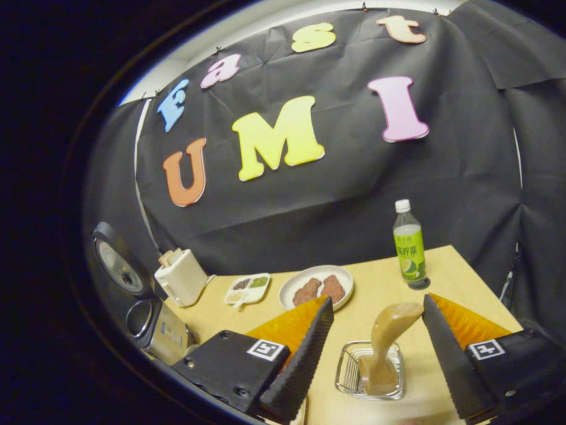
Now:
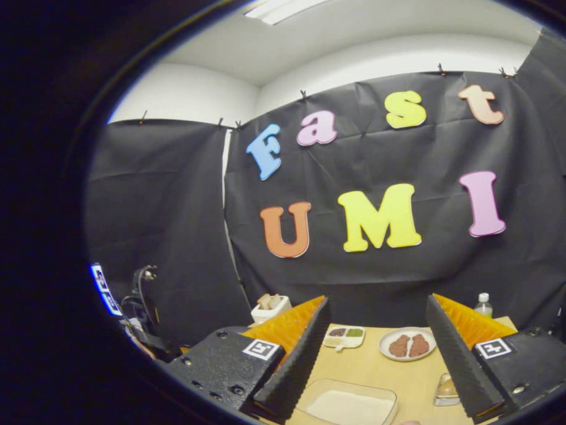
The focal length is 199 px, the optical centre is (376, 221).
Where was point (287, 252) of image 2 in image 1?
[187, 198]
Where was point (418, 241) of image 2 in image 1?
[321, 154]
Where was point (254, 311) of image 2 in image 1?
[158, 272]
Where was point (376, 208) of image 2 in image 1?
[271, 125]
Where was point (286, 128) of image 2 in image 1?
[194, 79]
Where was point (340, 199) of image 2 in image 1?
[235, 125]
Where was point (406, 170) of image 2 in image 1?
[307, 85]
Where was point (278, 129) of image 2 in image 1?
[186, 82]
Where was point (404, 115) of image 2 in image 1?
[311, 40]
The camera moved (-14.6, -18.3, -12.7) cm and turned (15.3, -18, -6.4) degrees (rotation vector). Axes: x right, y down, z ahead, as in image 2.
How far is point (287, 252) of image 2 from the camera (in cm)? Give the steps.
Same point in image 1: (187, 198)
Lens distortion: too large to triangulate
Depth: about 95.6 cm
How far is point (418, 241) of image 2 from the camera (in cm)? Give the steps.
Same point in image 1: (321, 154)
Lens distortion: too large to triangulate
Depth: about 85.1 cm
